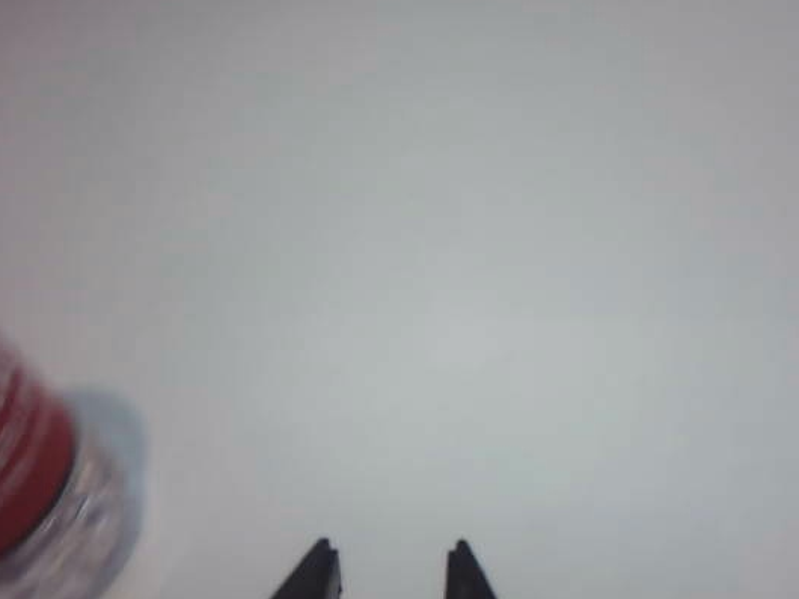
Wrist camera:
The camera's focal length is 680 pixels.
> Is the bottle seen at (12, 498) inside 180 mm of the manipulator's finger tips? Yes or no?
yes
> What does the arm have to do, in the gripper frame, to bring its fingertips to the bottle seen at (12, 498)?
left: 91 mm, down: 36 mm and forward: 43 mm
